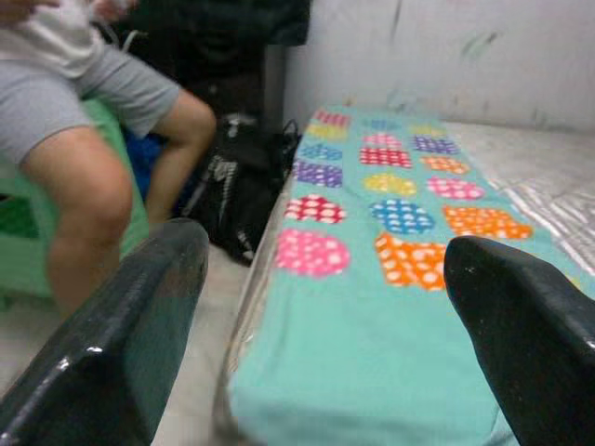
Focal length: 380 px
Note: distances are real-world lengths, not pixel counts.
distance from pixel 338,151 to pixel 206,185 ... 18.5 inches.
Distance (pixel 250,19, pixel 563,265) ... 37.7 inches.
pixel 206,185 depth (from camera) ... 48.2 inches.
spatial distance pixel 121,138 to pixel 376,151 ... 26.2 inches.
farther item, pixel 563,265 vs pixel 338,151 ... Pixel 338,151.
farther from lens, pixel 121,138 or pixel 437,199 ... Pixel 121,138.
